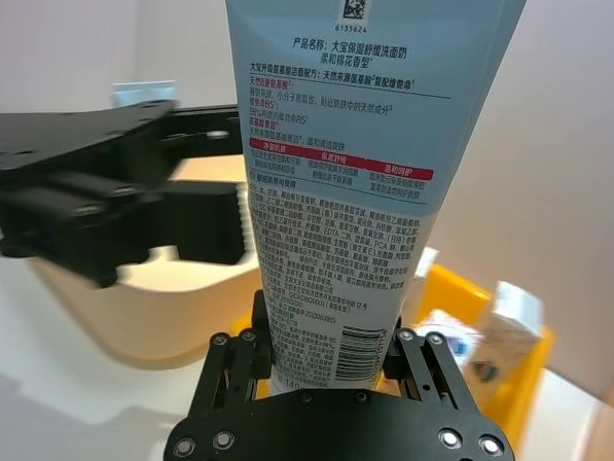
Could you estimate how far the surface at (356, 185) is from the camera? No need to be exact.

11 cm

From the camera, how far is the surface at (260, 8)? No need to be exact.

9 cm

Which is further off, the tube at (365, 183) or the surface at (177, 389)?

The surface at (177, 389)

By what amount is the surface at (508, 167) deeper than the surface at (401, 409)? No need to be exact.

30 cm

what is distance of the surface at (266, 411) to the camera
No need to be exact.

12 cm

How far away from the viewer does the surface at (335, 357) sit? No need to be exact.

14 cm

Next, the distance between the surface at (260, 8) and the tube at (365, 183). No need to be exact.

5 cm

